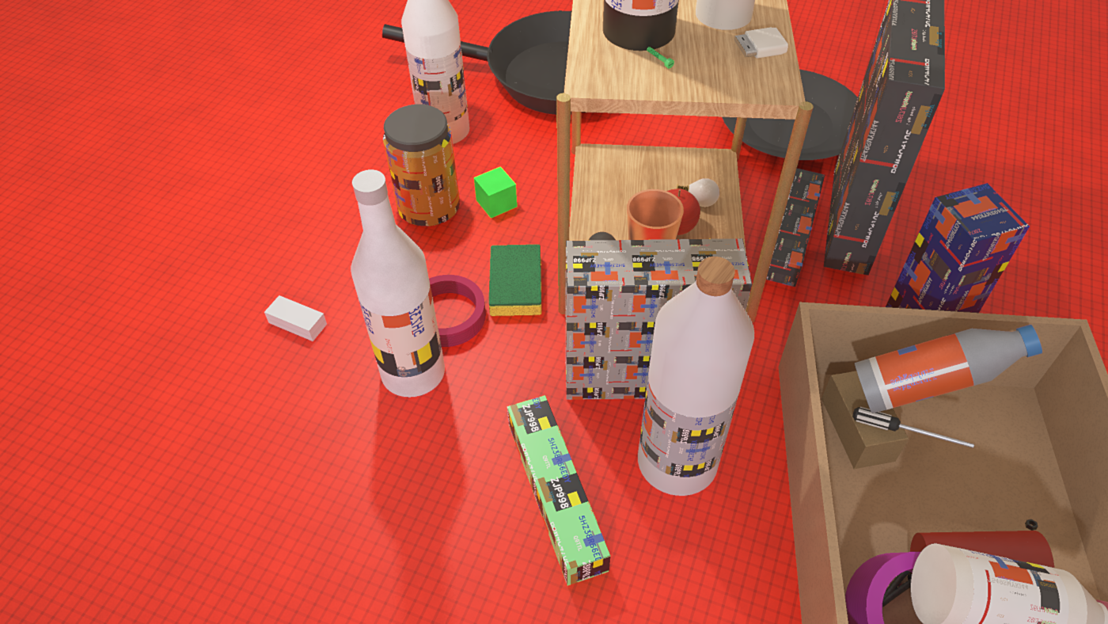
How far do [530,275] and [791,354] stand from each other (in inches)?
13.07

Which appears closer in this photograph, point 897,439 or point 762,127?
point 897,439

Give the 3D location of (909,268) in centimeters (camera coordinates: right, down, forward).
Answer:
(41.1, -5.0, 100.2)

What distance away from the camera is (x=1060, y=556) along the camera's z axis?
0.88 meters

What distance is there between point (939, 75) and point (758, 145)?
367 mm

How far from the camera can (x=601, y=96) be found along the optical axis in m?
0.84

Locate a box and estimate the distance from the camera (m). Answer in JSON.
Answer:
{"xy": [558, 491], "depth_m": 0.885}

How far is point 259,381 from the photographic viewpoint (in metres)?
1.02

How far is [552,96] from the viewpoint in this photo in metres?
1.35

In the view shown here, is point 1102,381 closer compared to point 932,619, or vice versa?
point 932,619

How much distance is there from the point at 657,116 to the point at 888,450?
63.7 cm

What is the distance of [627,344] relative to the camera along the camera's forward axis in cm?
92.1

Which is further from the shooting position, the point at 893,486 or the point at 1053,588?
the point at 893,486

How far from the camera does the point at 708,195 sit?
1.15 metres

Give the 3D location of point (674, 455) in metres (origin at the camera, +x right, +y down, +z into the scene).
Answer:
(0.120, 0.143, 0.865)

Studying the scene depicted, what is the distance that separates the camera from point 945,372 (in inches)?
33.60

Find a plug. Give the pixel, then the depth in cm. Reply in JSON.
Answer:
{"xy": [761, 43], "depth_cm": 87.0}

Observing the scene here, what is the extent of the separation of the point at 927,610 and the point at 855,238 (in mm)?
495

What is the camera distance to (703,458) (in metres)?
0.87
